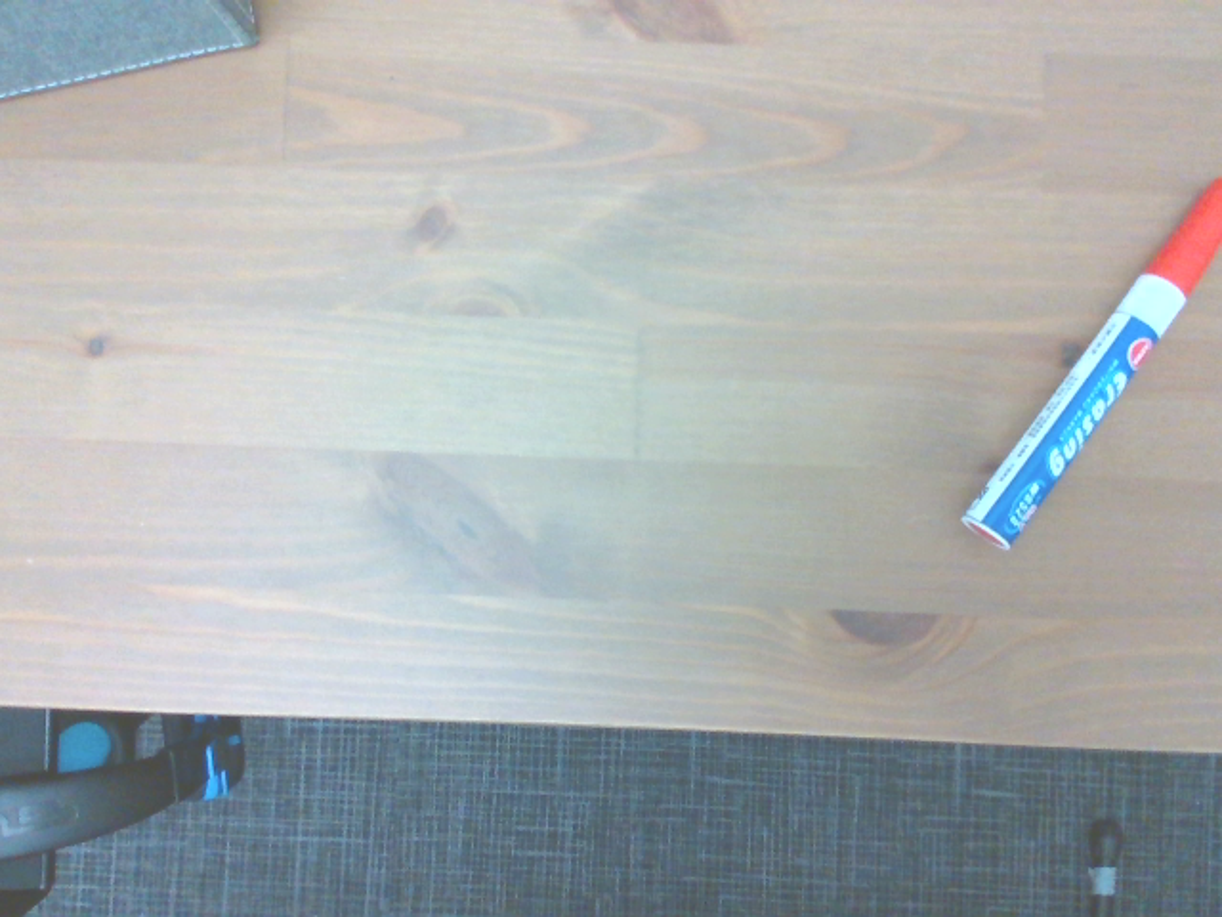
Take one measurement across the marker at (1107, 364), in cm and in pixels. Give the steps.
Real size ≈ 1.6 cm
Edges: (1086, 348), (1129, 380)
Size in the image = √((1129 − 1086)² + (380 − 348)²) = 54 px
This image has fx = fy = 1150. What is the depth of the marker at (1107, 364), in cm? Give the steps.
Depth = focal length × real size ÷ size in the image = 1150 × 1.6 ÷ 54 = 34.1 cm
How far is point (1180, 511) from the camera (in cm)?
36.7
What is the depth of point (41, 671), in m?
0.369
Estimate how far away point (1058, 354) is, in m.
0.369
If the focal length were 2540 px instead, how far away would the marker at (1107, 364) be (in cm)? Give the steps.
Depth = focal length × real size ÷ size in the image = 2540 × 1.6 ÷ 54 = 75.3 cm
